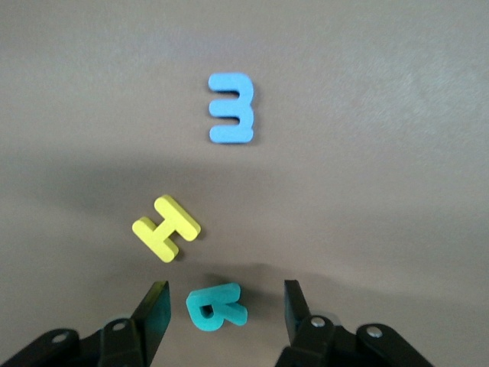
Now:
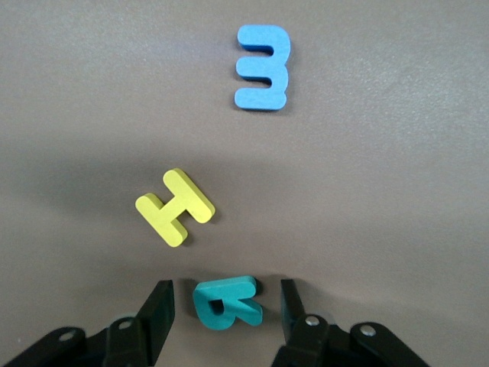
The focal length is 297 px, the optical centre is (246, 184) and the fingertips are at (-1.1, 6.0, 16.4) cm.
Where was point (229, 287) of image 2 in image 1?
[217, 293]
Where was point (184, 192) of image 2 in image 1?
[173, 215]
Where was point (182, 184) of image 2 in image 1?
[171, 209]
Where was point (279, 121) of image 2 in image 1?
[250, 150]
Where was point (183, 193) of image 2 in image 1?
[172, 216]
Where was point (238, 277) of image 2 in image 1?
[225, 284]
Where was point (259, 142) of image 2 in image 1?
[236, 165]
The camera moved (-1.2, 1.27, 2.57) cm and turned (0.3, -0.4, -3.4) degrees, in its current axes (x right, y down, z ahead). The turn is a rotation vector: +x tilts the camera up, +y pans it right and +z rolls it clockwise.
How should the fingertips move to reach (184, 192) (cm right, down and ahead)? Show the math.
Same point in image 1: (173, 215)
Lens distortion: small
With the camera's turn undone = (173, 215) rotated by (-0.3, 0.4, 3.4) degrees = (173, 212)
Parallax in y = 212 - 192 = 20 px
Pixels from centre = 212 - 184 = 28 px
Depth = (focal length × move down - pixels from centre × move ahead) / parallax = (297 × 1.27 - 28 × 2.57) / 20 = (377.19 - 71.96) / 20 = 305.23 / 20 = 15.3 cm
Right of the camera = (x - centre x) × depth / focal length = (184 - 246) × 15.3 / 297 = -3.2 cm
Down from the camera = (y - centre y) × depth / focal length = (192 - 184) × 15.3 / 297 = 0.4 cm
From the fingertips = (right, down, depth) - fingertips = (-3.2, 0.4, 15.3) - (-1.1, 6.0, 16.4) = (-2.1, -5.6, -1.1) cm
Between the fingers? no
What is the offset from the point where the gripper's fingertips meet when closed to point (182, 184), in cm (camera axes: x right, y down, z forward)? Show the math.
Same point in image 1: (171, 209)
Lens distortion: small
With the camera's turn undone = (171, 209) rotated by (-0.3, 0.4, 3.4) degrees = (172, 206)
Parallax in y = 206 - 184 = 22 px
Pixels from centre = 206 - 184 = 22 px
Depth = (focal length × move down - pixels from centre × move ahead) / parallax = (297 × 1.27 - 22 × 2.57) / 22 = (377.19 - 56.54) / 22 = 320.65 / 22 = 14.6 cm
Right of the camera = (x - centre x) × depth / focal length = (182 - 246) × 14.6 / 297 = -3.1 cm
Down from the camera = (y - centre y) × depth / focal length = (184 - 184) × 14.6 / 297 = 0.0 cm
From the fingertips = (right, down, depth) - fingertips = (-3.1, 0.0, 14.6) - (-1.1, 6.0, 16.4) = (-2.0, -6.0, -1.8) cm
Between the fingers? no
